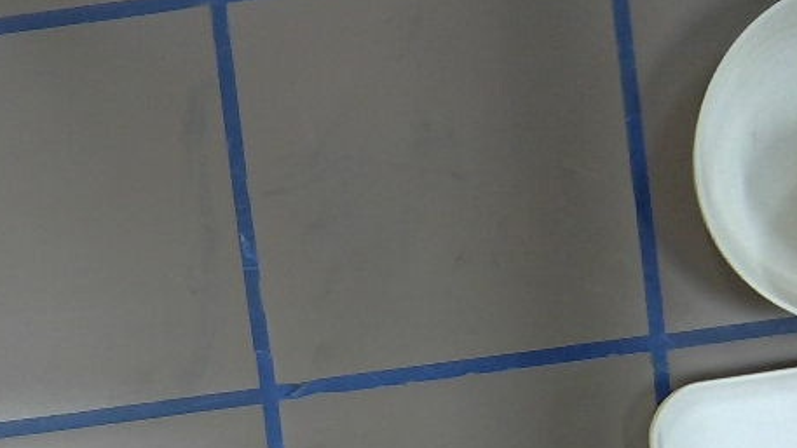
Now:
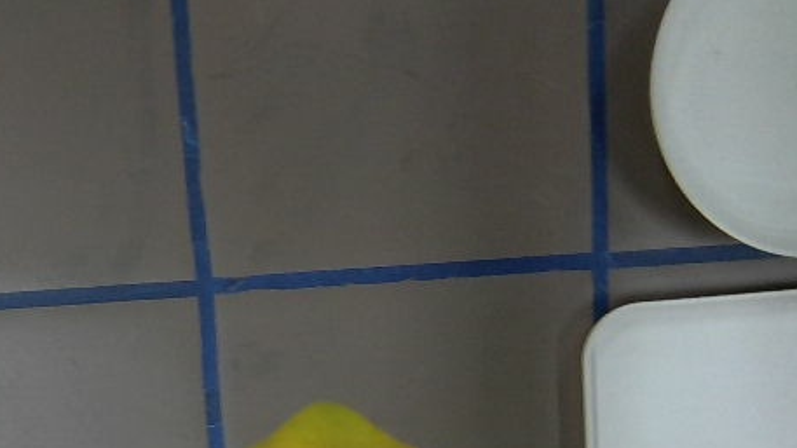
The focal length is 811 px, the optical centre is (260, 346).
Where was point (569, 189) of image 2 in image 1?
[620, 275]
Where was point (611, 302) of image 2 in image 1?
[672, 383]
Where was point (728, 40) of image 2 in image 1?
[761, 124]
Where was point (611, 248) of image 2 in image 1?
[667, 330]
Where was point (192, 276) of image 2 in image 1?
[256, 384]
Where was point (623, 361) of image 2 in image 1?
[692, 442]
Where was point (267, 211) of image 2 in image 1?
[325, 317]
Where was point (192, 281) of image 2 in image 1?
[256, 389]
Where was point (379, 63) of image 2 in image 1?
[424, 169]
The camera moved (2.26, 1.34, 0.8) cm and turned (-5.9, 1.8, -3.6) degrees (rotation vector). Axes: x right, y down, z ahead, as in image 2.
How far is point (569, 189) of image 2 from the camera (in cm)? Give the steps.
In image 1: (620, 275)
Lens distortion: small
With the camera's turn undone = (620, 275) rotated by (5.9, -1.8, 3.6) degrees = (601, 213)
Parallax in x = 601 - 569 = 32 px
Pixels from centre = 601 - 260 = 341 px
Depth = (focal length × move right - pixels from centre × move ahead) / parallax = (811 × 2.26 - 341 × 0.8) / 32 = (1832.86 - 272.8) / 32 = 1560.06 / 32 = 48.8 cm
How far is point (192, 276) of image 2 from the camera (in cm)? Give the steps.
In image 1: (256, 384)
Lens distortion: small
With the camera's turn undone = (256, 384) rotated by (5.9, -1.8, 3.6) degrees = (231, 299)
Parallax in x = 231 - 192 = 39 px
Pixels from centre = 231 - 260 = -29 px
Depth = (focal length × move right - pixels from centre × move ahead) / parallax = (811 × 2.26 - (-29) × 0.8) / 39 = (1832.86 - (-23.2)) / 39 = 1856.06 / 39 = 47.6 cm
